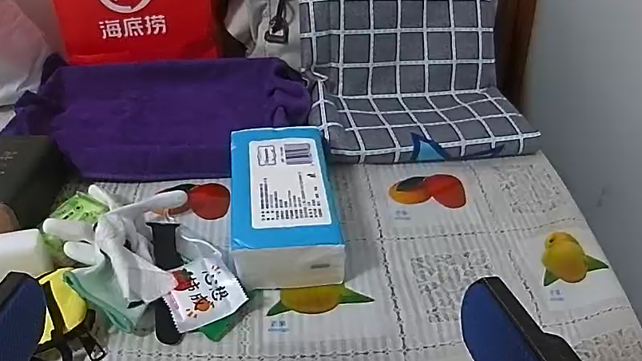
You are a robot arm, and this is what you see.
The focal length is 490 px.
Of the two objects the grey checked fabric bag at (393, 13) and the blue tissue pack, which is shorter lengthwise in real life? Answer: the blue tissue pack
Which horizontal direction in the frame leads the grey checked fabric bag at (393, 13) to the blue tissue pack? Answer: left
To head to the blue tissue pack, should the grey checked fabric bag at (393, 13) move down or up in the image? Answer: down
